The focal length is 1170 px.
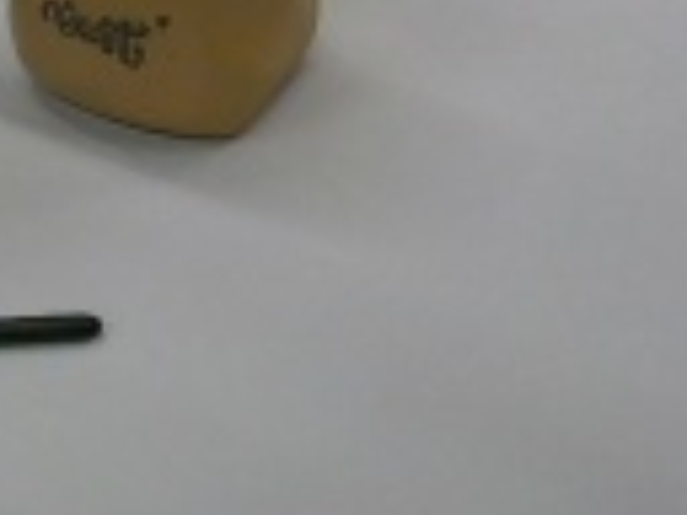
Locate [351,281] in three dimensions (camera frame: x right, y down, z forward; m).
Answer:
(0.001, 0.005, 0.274)

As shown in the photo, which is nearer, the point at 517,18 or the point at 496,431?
the point at 496,431

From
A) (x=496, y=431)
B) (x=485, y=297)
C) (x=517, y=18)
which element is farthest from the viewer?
(x=517, y=18)

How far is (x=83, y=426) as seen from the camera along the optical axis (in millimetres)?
239

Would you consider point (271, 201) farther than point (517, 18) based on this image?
No

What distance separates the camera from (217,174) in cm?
29.8

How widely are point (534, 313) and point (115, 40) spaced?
11.8cm

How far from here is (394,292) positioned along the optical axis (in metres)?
0.272

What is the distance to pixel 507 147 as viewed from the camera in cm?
31.2

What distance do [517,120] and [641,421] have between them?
0.098 meters

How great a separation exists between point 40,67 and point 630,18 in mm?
171

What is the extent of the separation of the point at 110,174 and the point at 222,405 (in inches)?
3.15

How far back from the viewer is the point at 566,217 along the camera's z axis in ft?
0.965

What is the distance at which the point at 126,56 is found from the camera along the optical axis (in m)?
0.286

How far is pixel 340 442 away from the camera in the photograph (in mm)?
241

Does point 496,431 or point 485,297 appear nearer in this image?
point 496,431

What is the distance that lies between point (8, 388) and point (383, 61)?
0.493 feet

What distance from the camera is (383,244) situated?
0.283 metres

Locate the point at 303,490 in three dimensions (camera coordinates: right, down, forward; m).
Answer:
(-0.009, 0.045, 0.233)

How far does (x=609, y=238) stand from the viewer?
0.947 feet

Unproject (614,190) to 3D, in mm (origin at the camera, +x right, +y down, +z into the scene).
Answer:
(64, -17, 301)

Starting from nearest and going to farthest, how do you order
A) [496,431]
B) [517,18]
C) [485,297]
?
[496,431]
[485,297]
[517,18]
